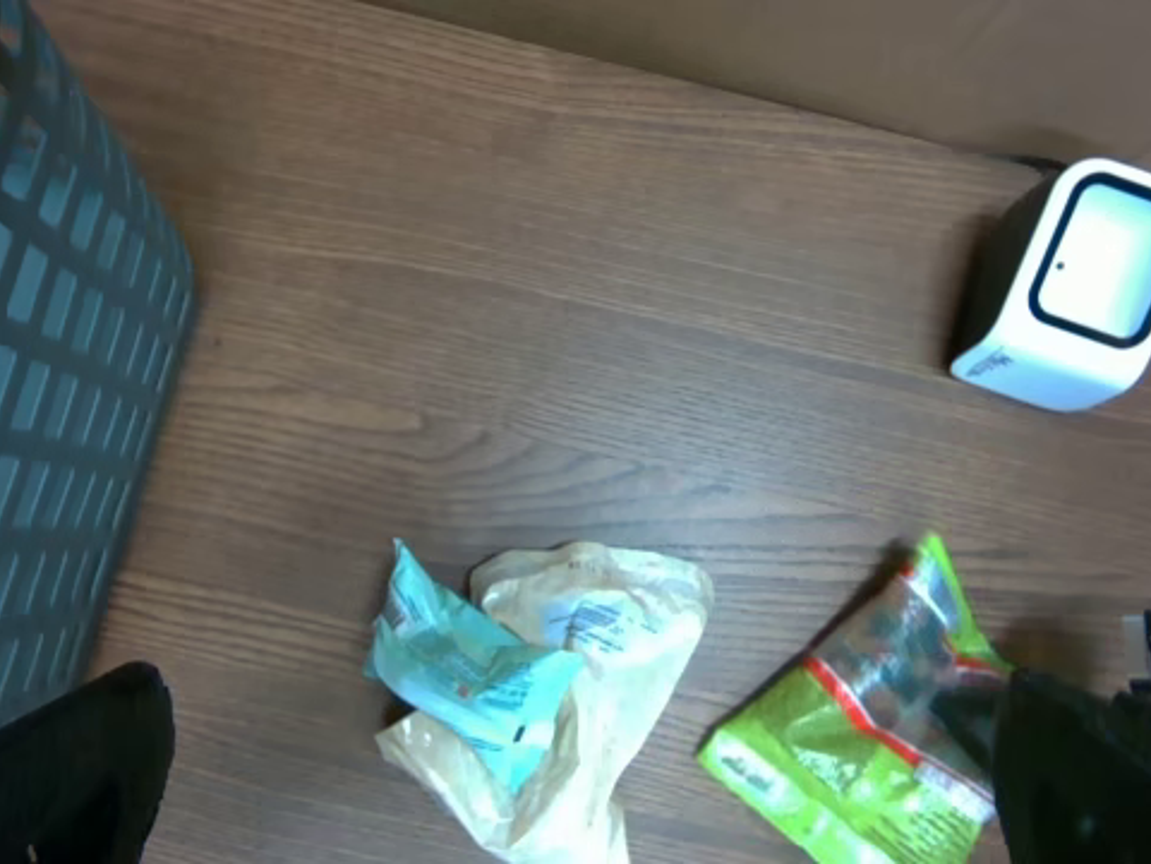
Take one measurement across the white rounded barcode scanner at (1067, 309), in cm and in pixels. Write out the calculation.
True size ≈ 13.8 cm
Edges: (1030, 402), (1125, 165)
Size in pixels = sqrt((1125 - 1030)^2 + (402 - 165)^2) = 255 px
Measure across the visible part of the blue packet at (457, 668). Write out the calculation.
True size ≈ 10.2 cm
Edges: (379, 618), (553, 729)
Size in pixels = sqrt((553 - 379)^2 + (729 - 618)^2) = 206 px
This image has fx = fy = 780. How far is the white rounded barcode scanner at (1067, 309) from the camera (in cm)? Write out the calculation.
Depth = focal length * true size / size in pixels = 780 * 13.8 / 255 = 42.2 cm
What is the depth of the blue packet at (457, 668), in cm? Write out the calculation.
Depth = focal length * true size / size in pixels = 780 * 10.2 / 206 = 38.6 cm
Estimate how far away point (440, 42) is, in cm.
49.7
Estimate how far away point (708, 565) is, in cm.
46.0
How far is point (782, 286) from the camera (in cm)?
48.9
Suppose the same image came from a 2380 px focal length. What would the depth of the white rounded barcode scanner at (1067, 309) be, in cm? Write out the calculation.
Depth = focal length * true size / size in pixels = 2380 * 13.8 / 255 = 128.8 cm
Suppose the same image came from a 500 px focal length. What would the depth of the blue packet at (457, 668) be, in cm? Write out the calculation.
Depth = focal length * true size / size in pixels = 500 * 10.2 / 206 = 24.8 cm
